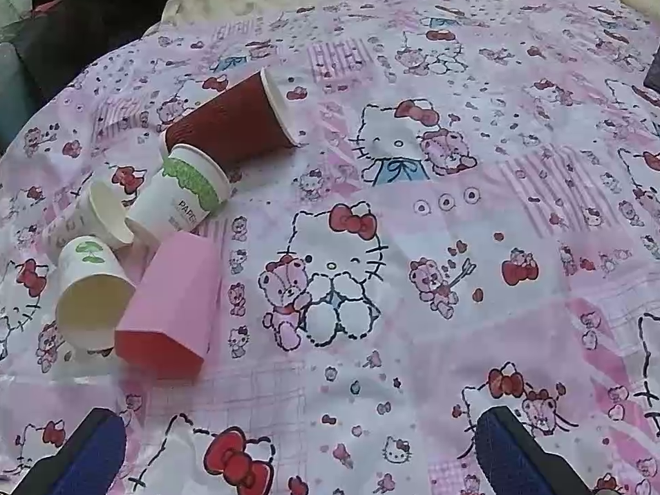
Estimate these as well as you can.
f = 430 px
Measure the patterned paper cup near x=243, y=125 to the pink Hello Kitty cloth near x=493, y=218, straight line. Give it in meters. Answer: Best guess: 0.235 meters.
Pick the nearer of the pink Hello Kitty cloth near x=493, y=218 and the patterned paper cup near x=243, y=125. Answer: That's the pink Hello Kitty cloth.
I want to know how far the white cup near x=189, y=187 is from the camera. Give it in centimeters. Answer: Around 34.5 centimeters.
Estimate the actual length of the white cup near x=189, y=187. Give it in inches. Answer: 3.6 inches, roughly.
